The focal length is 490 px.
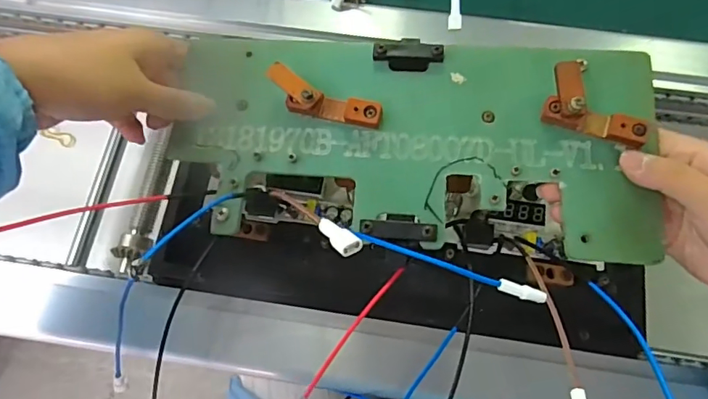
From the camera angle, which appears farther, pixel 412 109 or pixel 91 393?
pixel 91 393

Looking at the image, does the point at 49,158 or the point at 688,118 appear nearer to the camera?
the point at 688,118

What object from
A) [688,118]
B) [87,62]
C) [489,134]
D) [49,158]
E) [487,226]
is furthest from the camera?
[49,158]

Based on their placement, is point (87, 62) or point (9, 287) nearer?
point (87, 62)

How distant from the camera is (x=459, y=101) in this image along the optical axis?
30.6 cm

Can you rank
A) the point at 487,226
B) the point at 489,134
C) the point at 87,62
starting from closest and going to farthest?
the point at 87,62 < the point at 489,134 < the point at 487,226

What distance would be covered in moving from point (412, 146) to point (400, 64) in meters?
0.056

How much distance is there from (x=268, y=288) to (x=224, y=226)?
0.063m

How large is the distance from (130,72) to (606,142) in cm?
28.0

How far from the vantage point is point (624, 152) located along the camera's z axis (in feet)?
0.925

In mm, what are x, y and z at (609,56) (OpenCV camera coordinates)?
(157, -88, 295)

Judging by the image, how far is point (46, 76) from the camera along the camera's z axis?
247 mm

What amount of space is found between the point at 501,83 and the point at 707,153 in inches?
4.75

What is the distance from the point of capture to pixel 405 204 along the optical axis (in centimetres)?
29.5

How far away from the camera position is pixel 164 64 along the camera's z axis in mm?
309

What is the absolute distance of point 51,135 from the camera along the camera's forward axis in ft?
1.646

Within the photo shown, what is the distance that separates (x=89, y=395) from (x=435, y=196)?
106.2 centimetres

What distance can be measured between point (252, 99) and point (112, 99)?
8.3cm

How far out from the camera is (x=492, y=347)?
1.112 ft

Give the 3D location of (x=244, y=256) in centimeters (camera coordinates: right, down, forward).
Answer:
(-7.7, 4.0, 34.9)

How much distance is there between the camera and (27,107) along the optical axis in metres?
0.238

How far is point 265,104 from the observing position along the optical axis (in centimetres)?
31.8

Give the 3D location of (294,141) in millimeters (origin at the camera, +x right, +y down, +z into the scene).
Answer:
(-37, -37, 311)
